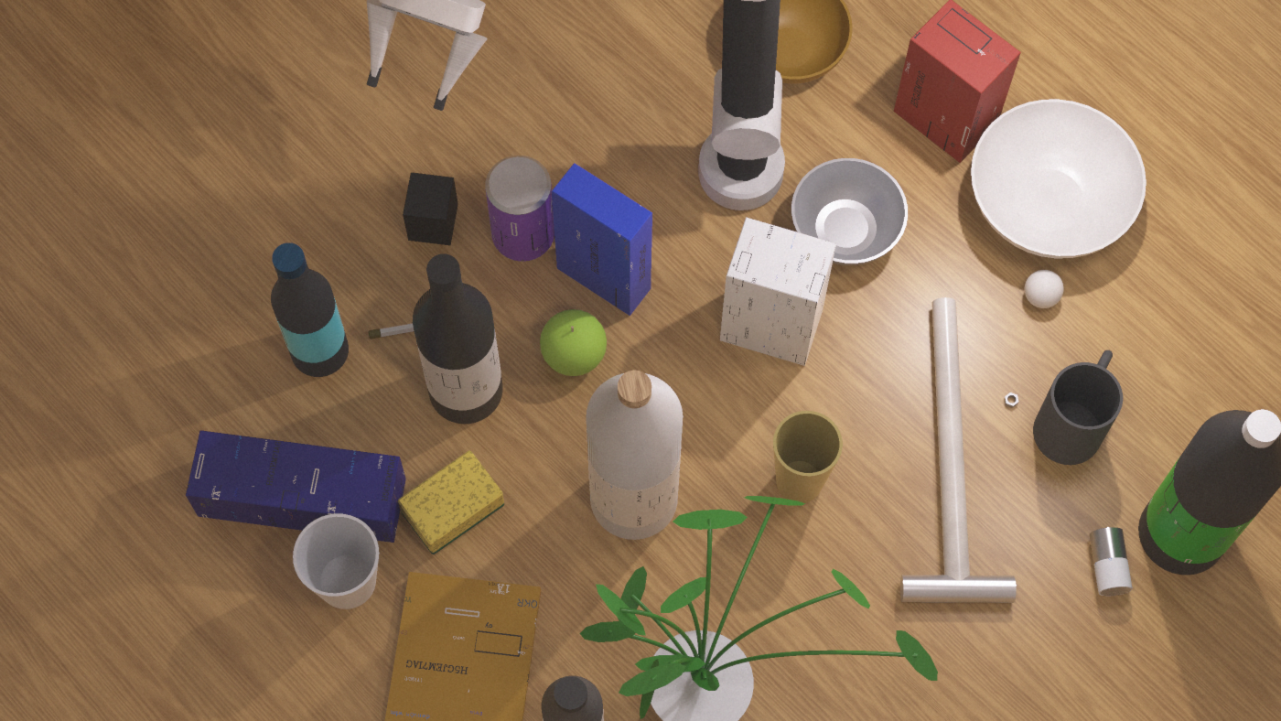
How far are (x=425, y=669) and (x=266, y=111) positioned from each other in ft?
2.116

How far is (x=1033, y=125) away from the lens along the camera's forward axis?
2.381 meters

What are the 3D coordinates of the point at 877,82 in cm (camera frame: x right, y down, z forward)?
(25.6, -30.0, 243.4)

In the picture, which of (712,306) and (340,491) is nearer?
(340,491)

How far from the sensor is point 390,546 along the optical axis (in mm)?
2238

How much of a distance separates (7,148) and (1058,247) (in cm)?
111.7

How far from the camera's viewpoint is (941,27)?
2.281m

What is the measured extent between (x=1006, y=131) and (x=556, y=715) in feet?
2.631

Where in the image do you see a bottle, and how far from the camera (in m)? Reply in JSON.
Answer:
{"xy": [634, 454], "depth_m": 2.019}

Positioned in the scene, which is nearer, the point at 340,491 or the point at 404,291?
the point at 340,491

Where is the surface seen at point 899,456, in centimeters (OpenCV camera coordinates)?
(26.2, 9.7, 227.6)

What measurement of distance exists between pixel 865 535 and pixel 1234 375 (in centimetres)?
42.3

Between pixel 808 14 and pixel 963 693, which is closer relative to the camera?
pixel 963 693

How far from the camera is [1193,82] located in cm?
243.6

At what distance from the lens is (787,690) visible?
2.186 meters

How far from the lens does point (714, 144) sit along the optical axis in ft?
7.389

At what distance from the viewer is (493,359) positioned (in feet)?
7.172

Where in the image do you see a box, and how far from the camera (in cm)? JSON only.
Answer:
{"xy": [955, 80], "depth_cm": 227.1}

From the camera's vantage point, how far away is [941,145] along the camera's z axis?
239.8cm
